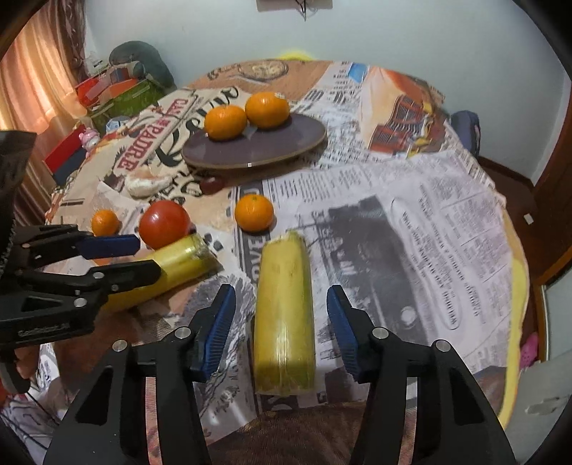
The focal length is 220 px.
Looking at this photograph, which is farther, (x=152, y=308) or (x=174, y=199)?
(x=174, y=199)

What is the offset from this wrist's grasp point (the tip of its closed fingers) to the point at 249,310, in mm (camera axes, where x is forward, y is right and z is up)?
(23, -23, -16)

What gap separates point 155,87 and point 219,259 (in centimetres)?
166.2

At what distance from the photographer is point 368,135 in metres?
0.263

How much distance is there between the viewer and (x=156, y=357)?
0.209 feet

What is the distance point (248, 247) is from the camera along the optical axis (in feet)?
0.599

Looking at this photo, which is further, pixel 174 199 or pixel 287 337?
pixel 174 199

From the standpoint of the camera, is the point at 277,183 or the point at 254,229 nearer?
the point at 254,229

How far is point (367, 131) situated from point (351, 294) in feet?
0.758

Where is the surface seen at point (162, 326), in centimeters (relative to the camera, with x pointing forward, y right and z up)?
(14.0, -8.8, -6.7)

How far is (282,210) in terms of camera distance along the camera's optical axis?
0.203 meters

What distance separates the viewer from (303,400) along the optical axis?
11.4cm

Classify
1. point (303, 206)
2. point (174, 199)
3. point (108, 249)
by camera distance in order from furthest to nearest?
point (174, 199) > point (303, 206) > point (108, 249)

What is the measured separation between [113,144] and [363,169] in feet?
1.433

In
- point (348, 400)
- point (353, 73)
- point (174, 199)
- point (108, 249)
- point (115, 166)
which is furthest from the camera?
point (353, 73)

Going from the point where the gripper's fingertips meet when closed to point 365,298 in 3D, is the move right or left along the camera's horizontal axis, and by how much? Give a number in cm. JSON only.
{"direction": "right", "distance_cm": 6.2}

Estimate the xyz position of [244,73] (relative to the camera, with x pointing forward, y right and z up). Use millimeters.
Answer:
(432, -86, 404)

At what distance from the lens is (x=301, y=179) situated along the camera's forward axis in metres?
0.222

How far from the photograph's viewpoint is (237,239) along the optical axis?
0.187 m

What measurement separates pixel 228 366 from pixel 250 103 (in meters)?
0.317

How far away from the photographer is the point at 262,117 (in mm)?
279

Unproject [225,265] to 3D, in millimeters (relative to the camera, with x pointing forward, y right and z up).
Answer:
(173, -43, -23)

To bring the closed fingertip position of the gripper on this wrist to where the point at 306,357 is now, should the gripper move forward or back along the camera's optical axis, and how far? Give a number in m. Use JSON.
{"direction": "back", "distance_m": 0.020}

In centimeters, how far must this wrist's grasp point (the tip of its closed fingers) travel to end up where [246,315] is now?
3.8

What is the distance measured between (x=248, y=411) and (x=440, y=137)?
0.410m

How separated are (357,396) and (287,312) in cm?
7.7

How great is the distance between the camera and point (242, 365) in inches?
5.12
